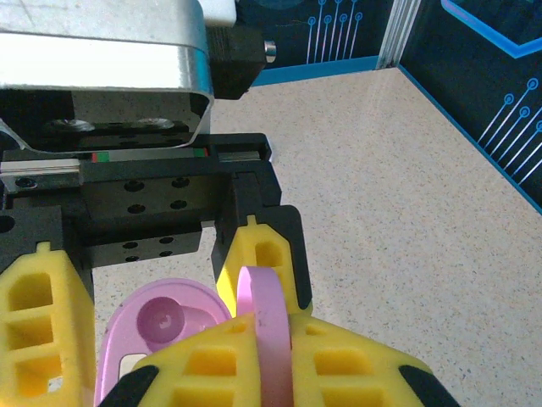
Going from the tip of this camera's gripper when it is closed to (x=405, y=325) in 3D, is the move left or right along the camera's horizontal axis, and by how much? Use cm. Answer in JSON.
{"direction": "right", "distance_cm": 16.0}

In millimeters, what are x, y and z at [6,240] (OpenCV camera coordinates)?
(-77, 10, 95)

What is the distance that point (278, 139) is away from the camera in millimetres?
599

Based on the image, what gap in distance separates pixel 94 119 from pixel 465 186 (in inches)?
23.36

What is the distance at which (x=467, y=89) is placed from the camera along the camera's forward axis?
634mm

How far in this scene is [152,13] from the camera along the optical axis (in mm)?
62

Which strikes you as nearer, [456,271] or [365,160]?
[456,271]

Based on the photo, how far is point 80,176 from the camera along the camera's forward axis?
106 millimetres

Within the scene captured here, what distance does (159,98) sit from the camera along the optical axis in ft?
0.215

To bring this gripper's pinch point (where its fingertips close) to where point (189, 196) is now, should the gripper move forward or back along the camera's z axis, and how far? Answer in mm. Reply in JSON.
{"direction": "forward", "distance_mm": 36}

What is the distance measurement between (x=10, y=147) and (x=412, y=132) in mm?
634

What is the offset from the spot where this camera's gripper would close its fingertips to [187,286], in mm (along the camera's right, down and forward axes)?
(-29, -9, 13)

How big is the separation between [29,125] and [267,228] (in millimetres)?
77

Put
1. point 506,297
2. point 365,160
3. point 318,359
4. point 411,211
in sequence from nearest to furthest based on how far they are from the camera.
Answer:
1. point 318,359
2. point 506,297
3. point 411,211
4. point 365,160

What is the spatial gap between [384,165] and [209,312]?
51.7 cm

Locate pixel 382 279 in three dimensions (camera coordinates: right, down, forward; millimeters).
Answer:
(145, 95, 436)

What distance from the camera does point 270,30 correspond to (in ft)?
2.284

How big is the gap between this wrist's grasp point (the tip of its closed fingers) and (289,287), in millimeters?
28

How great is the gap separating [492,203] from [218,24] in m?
0.574

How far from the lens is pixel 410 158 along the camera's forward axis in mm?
580

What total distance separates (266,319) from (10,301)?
0.071m

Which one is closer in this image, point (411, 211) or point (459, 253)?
point (459, 253)

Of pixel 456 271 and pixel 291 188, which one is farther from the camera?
pixel 291 188

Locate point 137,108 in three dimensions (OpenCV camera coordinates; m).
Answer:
(-0.028, -0.020, 0.069)

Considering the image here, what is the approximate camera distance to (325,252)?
458 millimetres

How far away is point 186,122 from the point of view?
3.16 inches

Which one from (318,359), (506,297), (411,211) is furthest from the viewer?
(411,211)
